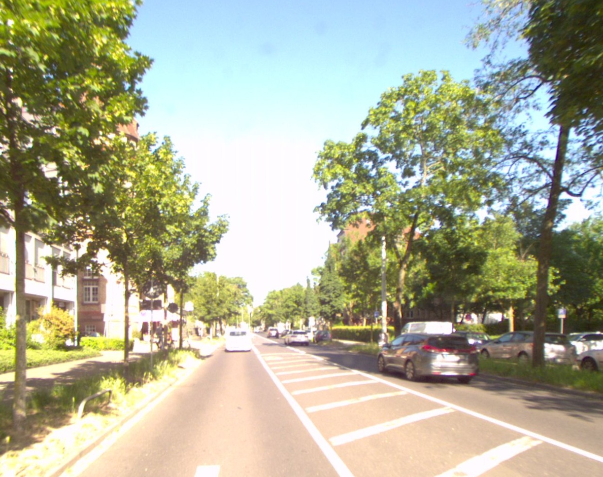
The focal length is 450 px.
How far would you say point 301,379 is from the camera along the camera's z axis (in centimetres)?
1358

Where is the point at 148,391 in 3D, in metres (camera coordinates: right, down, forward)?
(-3.79, 3.69, 10.14)

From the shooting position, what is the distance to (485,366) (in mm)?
11553

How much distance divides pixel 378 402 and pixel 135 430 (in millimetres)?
5106

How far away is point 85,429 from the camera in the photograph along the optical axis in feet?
19.7

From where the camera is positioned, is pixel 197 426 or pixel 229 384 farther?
pixel 229 384

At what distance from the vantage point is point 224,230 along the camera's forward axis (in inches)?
693

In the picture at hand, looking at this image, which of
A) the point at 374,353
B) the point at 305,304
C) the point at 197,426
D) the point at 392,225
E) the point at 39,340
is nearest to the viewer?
the point at 197,426

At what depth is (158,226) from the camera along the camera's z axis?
11063mm

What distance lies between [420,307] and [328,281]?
28.4m

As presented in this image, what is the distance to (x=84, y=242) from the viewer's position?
10.6 meters

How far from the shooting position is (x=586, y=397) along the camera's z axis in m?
11.0

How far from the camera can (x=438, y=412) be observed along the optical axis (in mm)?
8540

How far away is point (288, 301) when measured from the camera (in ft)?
212

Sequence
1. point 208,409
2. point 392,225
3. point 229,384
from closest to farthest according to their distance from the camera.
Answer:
point 208,409
point 229,384
point 392,225

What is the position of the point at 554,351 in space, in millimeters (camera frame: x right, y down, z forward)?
(8998, 4171, 17091)

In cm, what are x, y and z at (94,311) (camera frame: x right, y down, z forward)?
(-2069, 698, 4174)

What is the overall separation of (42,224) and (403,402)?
307 inches

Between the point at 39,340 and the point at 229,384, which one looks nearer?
the point at 229,384

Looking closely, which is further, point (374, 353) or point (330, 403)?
point (374, 353)

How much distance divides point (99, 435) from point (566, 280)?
1881 inches

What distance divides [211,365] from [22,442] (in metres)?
15.2

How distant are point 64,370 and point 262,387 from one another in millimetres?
7393
